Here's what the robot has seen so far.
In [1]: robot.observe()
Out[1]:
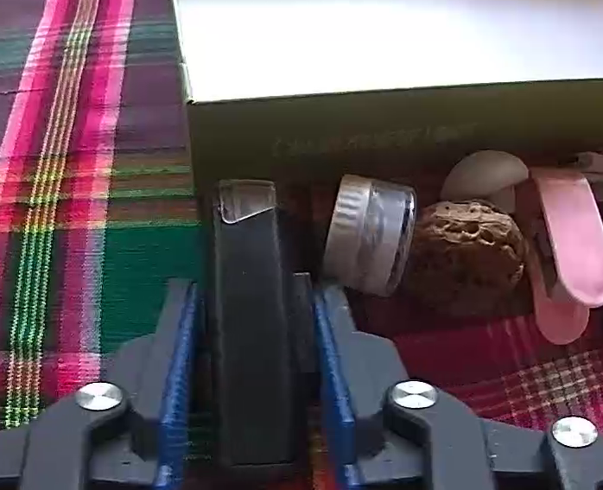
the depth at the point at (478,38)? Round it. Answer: about 20 cm
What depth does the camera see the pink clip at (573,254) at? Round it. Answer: about 12 cm
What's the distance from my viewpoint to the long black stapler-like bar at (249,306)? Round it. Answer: about 11 cm
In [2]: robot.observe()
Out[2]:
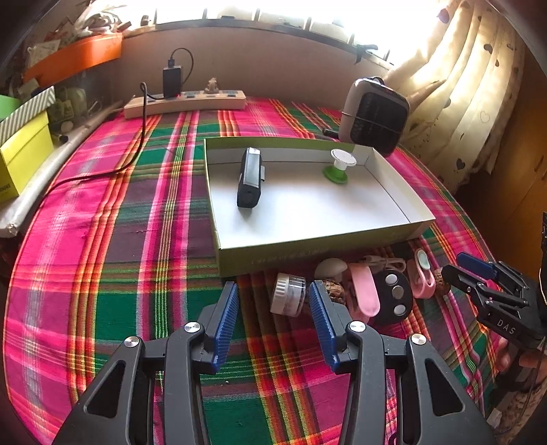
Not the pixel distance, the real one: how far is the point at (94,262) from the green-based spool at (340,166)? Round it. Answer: about 28 cm
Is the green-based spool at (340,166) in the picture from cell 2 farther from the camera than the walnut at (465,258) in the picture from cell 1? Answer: yes
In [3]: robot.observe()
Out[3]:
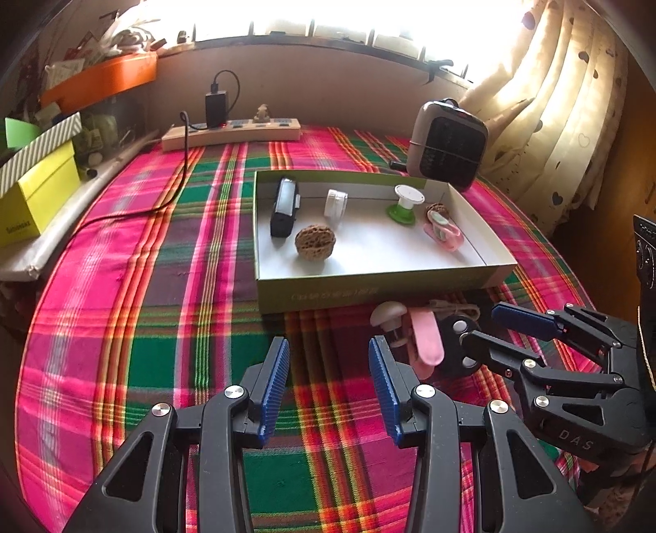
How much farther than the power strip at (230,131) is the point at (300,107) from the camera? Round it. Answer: about 14 cm
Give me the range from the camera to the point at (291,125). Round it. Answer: about 39 cm
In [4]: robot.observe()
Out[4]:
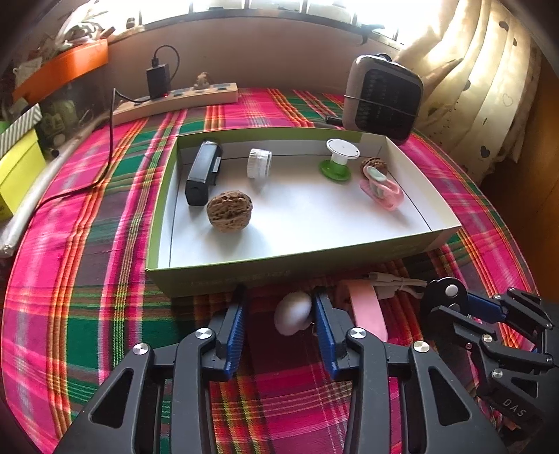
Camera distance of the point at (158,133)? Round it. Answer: about 25 cm
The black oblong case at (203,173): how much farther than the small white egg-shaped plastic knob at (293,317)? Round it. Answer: about 5 cm
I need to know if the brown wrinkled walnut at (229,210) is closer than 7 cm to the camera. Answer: no
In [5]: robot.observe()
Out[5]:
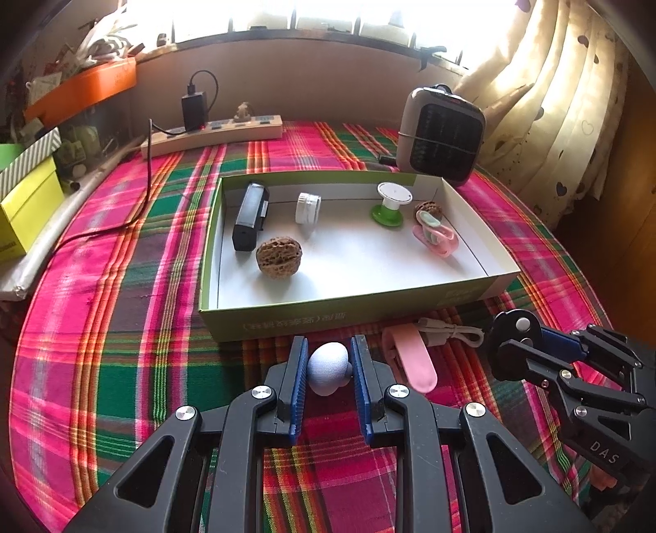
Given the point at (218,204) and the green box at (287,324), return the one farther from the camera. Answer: the point at (218,204)
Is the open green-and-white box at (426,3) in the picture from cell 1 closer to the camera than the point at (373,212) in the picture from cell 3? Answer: yes
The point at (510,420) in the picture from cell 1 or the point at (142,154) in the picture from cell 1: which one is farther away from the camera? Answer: the point at (142,154) in the picture from cell 1
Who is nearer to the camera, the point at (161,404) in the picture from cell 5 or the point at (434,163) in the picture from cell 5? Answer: the point at (161,404) in the picture from cell 5
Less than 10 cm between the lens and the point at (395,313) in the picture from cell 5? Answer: no
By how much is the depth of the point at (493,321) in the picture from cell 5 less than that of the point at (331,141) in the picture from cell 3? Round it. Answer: 29 cm
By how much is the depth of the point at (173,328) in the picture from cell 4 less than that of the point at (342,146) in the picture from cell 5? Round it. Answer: 27 cm
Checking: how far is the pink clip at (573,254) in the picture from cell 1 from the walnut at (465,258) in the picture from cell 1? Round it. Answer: about 3 cm
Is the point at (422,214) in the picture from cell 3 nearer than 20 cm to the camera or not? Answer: no
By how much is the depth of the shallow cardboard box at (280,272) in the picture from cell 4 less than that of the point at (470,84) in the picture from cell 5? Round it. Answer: 26 cm
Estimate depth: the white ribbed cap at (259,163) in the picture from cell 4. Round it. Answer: about 18 cm
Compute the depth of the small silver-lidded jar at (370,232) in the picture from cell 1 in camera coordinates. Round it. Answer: about 12 cm
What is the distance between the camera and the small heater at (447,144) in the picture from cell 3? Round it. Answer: about 29 cm
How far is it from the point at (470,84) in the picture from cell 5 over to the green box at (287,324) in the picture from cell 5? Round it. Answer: about 64 cm
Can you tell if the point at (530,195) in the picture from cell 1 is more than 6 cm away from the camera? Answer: yes
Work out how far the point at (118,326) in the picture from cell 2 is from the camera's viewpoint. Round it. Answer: about 11 cm
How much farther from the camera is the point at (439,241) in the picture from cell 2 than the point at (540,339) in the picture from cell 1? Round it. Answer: 9 cm
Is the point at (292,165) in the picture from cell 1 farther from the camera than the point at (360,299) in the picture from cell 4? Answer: yes
